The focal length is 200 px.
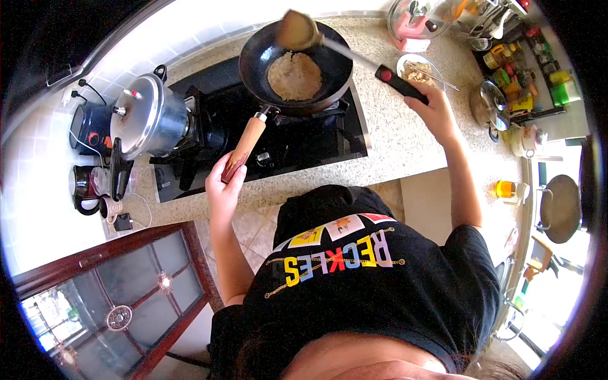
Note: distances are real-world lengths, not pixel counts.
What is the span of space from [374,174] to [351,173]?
0.238 feet

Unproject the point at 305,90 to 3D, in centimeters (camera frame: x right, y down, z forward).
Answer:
(2.4, -25.8, 48.7)

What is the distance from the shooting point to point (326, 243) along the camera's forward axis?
0.23m

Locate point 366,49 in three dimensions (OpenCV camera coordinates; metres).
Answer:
(0.243, -0.479, 0.531)

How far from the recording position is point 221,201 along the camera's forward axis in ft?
1.09

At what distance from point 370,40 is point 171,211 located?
962 mm

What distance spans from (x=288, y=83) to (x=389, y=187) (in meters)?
1.07

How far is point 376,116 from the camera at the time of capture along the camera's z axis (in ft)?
1.79

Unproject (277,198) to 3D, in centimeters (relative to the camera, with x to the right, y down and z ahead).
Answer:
(-5.9, 3.6, 57.8)

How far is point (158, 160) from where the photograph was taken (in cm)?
58.6

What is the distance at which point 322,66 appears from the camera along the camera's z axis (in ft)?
1.57

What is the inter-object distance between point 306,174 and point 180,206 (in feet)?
1.48

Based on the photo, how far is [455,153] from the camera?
23.5 cm

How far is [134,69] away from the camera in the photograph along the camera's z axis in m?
0.51

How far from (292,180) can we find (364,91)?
1.191ft

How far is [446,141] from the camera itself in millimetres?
242

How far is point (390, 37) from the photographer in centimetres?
52.8
